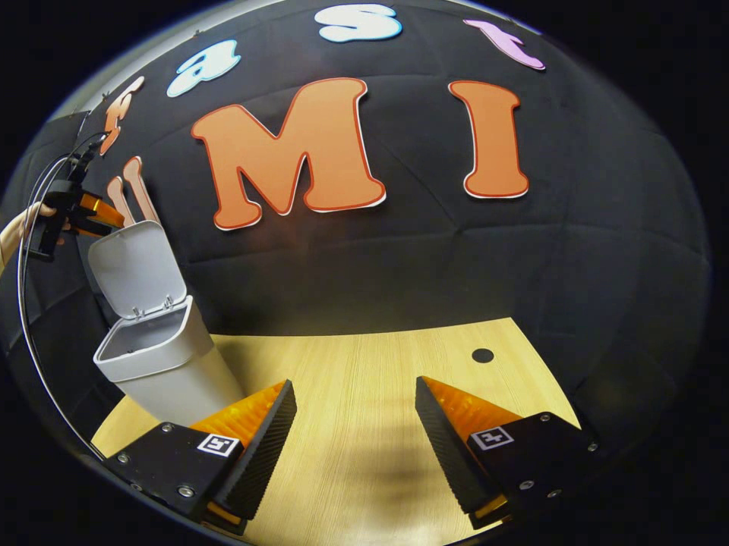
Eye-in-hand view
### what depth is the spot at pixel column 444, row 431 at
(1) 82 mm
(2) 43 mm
1

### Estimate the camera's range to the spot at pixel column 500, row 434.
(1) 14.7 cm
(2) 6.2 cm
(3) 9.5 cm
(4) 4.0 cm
2

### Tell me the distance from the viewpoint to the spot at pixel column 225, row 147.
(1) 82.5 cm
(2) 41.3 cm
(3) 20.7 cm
2

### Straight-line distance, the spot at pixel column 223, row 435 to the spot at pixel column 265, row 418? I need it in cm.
2.5 cm

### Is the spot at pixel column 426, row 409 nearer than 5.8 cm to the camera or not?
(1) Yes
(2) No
2

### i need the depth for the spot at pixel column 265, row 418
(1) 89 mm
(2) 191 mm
1

